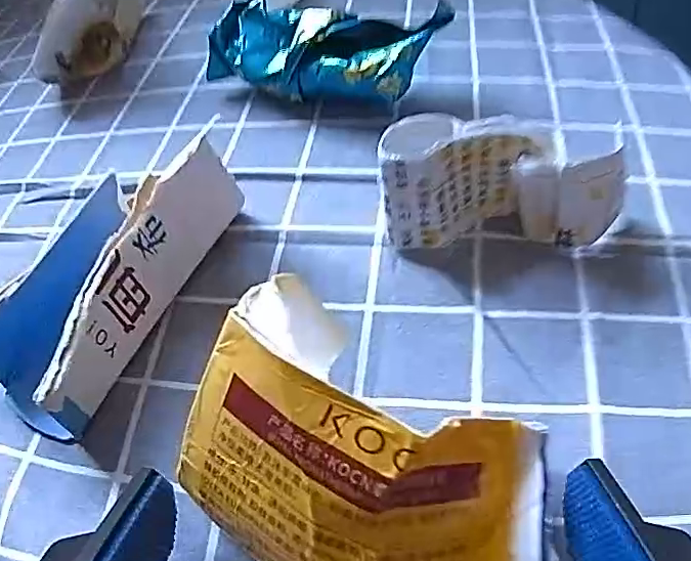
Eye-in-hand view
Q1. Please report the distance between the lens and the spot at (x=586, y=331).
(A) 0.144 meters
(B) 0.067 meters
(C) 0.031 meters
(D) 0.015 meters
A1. (A)

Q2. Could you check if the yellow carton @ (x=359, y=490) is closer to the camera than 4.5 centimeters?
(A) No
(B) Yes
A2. (A)

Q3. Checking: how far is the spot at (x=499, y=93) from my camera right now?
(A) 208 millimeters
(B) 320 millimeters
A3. (A)

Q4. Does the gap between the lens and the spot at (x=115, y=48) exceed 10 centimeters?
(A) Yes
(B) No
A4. (A)

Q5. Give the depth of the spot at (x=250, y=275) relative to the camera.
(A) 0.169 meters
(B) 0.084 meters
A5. (A)

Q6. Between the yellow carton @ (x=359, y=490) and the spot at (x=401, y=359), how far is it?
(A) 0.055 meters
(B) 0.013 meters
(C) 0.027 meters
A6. (A)

